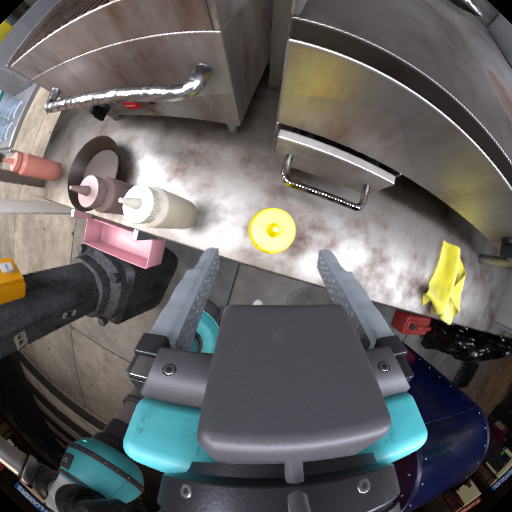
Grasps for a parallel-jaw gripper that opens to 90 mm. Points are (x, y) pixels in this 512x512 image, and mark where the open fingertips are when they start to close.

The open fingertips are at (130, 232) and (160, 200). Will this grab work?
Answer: No

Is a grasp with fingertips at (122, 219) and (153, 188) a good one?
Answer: Yes

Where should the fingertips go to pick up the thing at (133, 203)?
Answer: [[123, 218], [146, 183]]

